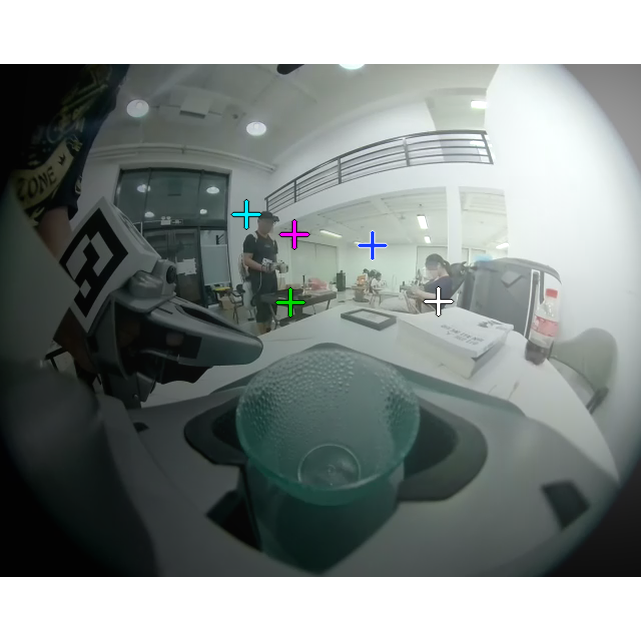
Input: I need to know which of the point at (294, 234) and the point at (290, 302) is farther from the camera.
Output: the point at (294, 234)
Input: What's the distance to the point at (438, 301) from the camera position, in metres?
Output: 1.23 meters
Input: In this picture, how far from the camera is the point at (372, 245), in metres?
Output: 5.66 meters
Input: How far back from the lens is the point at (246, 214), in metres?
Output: 4.12 meters
